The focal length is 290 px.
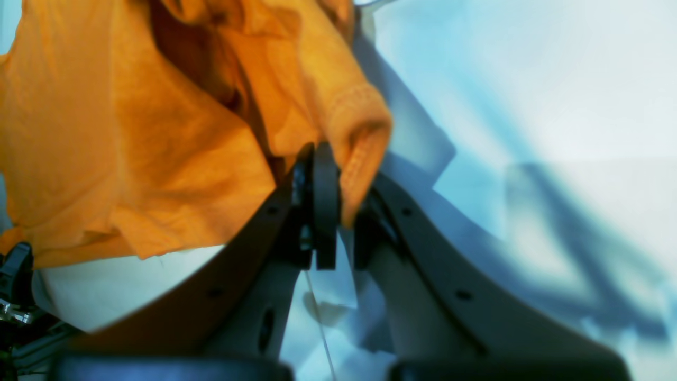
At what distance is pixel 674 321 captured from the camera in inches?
3.25

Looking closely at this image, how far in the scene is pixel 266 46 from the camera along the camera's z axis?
12.5cm

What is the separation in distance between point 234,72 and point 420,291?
12.6cm

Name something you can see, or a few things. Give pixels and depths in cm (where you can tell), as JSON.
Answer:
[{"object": "t-shirt", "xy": [133, 133]}, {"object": "table", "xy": [529, 79], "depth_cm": 8.6}]

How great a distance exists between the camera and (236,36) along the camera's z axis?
13.0 cm

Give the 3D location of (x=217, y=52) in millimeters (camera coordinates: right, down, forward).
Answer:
(-57, -65, 136)

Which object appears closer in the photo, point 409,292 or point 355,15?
point 409,292

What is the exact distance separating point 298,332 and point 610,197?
5.69 inches

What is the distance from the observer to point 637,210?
0.08 metres

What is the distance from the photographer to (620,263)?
8.5 centimetres

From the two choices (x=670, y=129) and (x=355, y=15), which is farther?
(x=355, y=15)

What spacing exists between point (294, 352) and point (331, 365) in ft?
0.08

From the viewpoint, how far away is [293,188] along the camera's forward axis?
3.64 inches

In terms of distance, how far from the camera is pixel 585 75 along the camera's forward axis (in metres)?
0.08

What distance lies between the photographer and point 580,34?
0.08 m

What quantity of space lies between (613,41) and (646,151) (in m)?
0.03

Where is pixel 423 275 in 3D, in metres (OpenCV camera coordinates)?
(0.018, 0.018, 0.061)
